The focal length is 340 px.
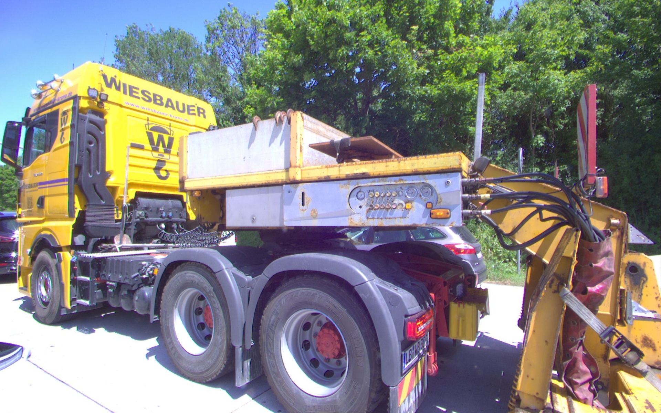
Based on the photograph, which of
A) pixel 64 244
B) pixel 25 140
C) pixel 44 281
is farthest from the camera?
pixel 25 140

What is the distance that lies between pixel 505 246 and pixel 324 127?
4.96 feet

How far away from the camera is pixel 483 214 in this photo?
1932 millimetres

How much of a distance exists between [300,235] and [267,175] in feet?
2.43

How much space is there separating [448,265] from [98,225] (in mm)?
4635

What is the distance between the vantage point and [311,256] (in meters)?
3.49

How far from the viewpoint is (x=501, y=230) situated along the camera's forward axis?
80.2 inches

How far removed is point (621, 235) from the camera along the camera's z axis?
6.43ft

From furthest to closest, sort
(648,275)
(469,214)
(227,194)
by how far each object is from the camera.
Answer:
1. (227,194)
2. (648,275)
3. (469,214)

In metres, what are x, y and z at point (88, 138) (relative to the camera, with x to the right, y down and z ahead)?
(-3.31, -0.98, 4.63)

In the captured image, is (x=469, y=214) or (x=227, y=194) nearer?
(x=469, y=214)

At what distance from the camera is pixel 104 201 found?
4736 millimetres

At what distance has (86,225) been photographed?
15.0ft

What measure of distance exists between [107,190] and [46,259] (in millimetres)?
1214

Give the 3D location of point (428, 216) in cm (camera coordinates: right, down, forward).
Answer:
(63, 2, 219)

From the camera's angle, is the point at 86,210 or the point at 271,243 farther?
the point at 86,210

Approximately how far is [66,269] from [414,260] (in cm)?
447

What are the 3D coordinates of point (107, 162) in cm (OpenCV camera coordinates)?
(-321, -69, 485)

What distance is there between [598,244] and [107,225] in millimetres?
5441

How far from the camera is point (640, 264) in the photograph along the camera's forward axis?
217 cm

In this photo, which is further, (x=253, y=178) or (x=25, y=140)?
(x=25, y=140)

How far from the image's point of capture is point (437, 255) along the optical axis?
3719 millimetres

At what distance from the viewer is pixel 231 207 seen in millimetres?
3473
